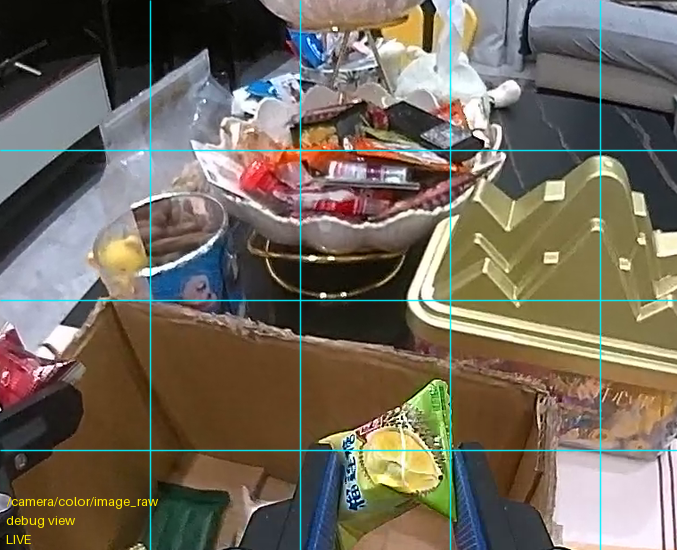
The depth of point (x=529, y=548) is 76 mm.
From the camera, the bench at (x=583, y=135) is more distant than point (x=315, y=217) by 325 mm.
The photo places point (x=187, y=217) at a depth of 395 mm.
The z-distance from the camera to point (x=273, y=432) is 307 mm.
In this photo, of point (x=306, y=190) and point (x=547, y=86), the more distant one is point (x=547, y=86).
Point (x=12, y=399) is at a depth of 153 mm.
